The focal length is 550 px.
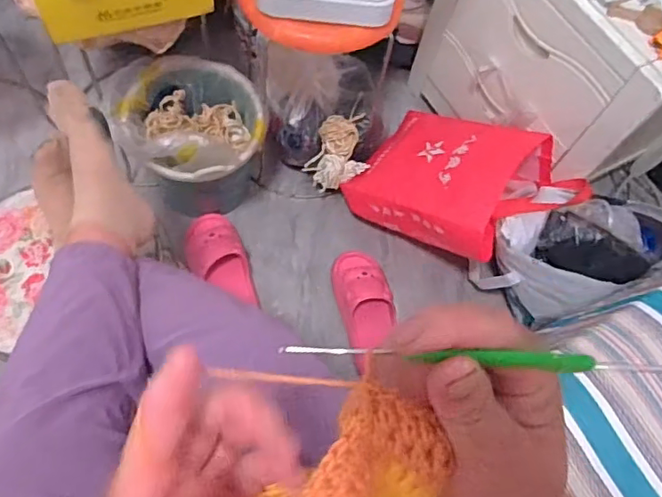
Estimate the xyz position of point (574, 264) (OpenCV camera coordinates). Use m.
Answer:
(0.422, 0.027, 0.955)

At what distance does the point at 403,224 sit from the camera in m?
1.093

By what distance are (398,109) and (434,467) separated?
1.270 m

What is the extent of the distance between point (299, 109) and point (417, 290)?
1.492ft

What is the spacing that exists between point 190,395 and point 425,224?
88.4 centimetres

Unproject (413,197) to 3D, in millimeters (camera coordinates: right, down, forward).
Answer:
(156, -97, 1046)

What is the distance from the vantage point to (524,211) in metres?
1.017

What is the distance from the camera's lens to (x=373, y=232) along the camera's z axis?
3.953ft

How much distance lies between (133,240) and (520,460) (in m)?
0.611

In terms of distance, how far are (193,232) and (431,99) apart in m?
0.640

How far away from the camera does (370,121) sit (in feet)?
3.876

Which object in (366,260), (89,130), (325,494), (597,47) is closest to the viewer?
(325,494)

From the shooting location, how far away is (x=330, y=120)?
1154mm

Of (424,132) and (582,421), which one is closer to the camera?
(582,421)

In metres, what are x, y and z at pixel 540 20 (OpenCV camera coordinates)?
(0.376, -0.410, 0.989)

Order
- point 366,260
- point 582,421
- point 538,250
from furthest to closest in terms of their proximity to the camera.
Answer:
point 366,260 → point 538,250 → point 582,421

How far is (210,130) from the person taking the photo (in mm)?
1067

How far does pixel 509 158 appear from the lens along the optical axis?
1.015 metres

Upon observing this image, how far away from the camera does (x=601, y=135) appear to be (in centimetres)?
96.0

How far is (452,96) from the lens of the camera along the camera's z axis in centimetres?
124.6

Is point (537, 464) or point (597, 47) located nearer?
point (537, 464)

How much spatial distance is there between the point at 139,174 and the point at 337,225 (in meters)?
0.445

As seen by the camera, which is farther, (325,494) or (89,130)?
(89,130)
